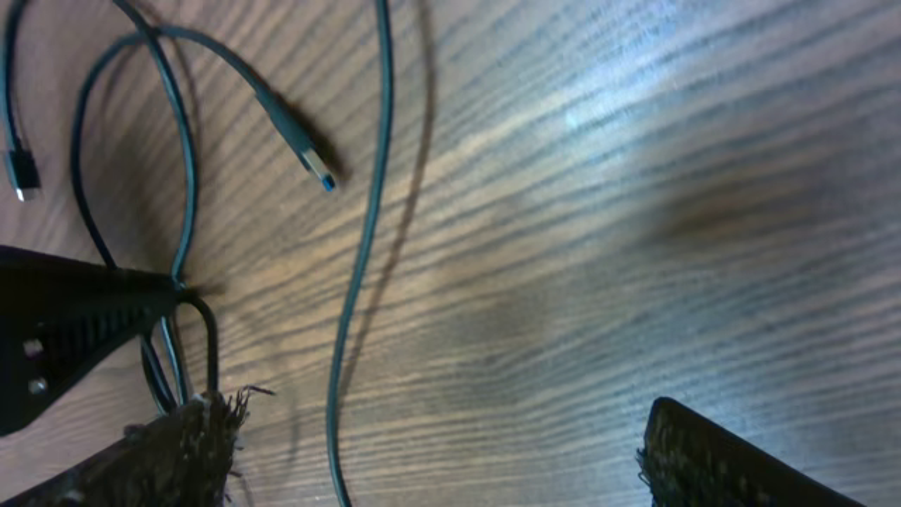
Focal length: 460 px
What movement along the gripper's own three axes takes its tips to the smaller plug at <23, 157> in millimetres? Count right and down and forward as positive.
(-253, -10, 195)

